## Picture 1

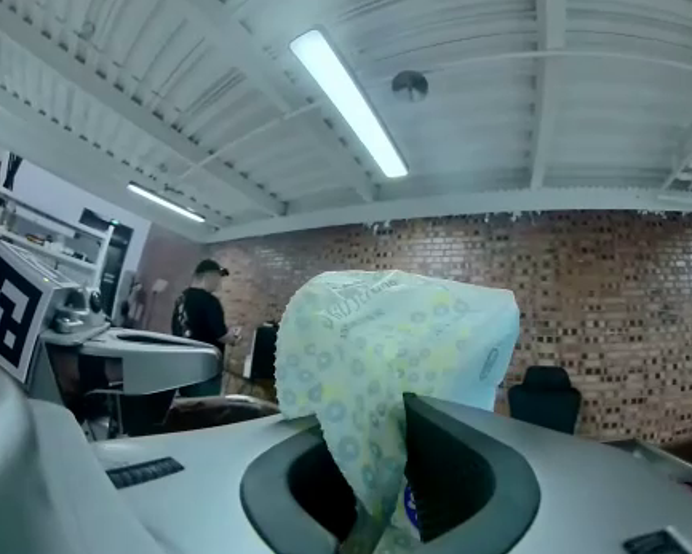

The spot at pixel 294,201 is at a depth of 15.5 ft.
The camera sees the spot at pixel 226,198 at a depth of 16.2 ft.
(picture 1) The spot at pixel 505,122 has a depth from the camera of 6.4 ft.
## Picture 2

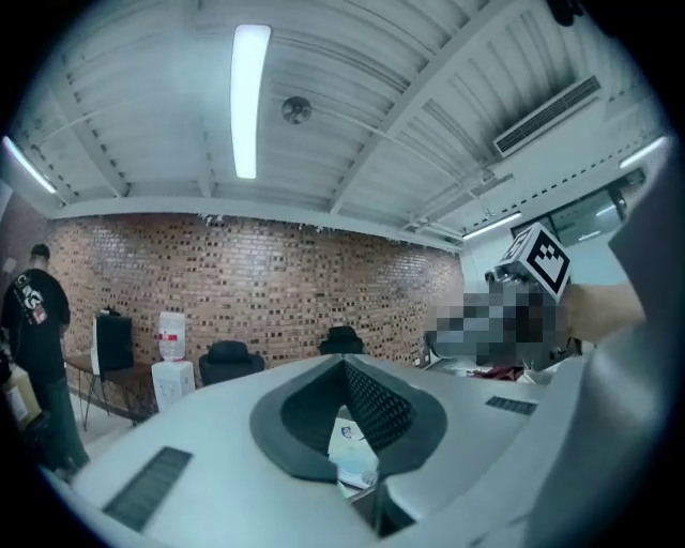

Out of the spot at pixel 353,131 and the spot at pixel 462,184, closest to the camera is the spot at pixel 353,131.
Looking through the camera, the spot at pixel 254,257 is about 7.6 ft away.
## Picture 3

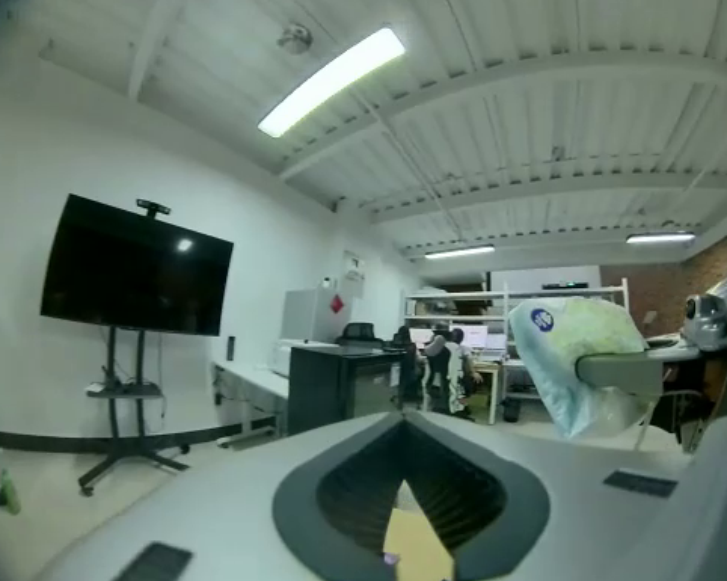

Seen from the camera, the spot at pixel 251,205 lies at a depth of 11.8 ft.
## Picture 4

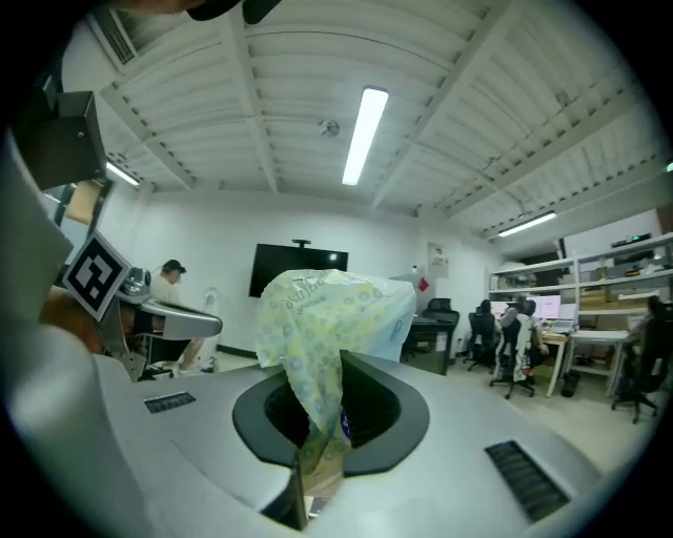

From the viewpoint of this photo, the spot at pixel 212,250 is 11.4 ft away.
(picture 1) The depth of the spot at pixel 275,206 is 15.6 ft.
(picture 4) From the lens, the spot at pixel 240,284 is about 11.3 ft away.
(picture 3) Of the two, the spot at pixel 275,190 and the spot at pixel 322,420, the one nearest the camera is the spot at pixel 322,420.
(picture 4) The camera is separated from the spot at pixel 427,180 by 10.7 ft.
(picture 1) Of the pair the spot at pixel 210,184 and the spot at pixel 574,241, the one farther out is the spot at pixel 210,184.
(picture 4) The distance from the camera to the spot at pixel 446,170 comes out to 9.2 ft.
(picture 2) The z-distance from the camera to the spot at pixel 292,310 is 7.7 ft.
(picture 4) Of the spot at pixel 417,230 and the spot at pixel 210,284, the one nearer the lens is the spot at pixel 210,284.
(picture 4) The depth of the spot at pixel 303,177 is 12.0 ft.
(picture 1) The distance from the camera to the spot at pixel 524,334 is 6.7 ft.
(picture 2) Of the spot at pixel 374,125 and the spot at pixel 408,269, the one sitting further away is the spot at pixel 408,269.
